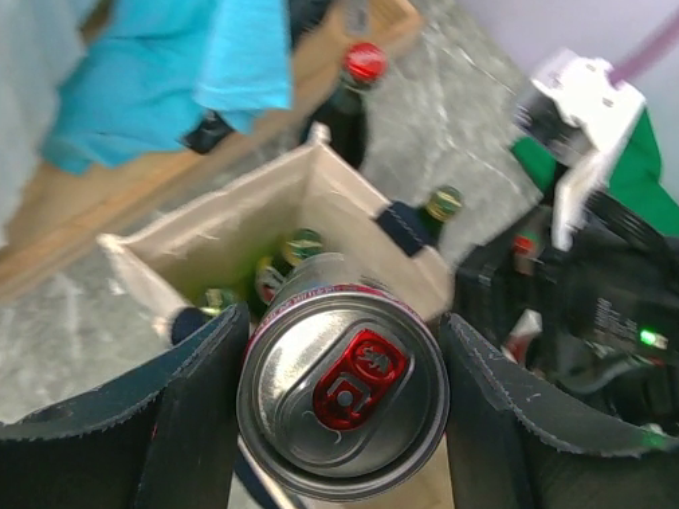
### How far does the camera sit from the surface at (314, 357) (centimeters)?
~12.3 cm

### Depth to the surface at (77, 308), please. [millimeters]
~520 mm

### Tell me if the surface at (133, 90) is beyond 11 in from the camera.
yes

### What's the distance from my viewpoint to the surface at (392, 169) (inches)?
~25.3 in

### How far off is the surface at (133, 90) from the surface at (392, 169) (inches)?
~11.9 in

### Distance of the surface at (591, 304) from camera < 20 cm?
no

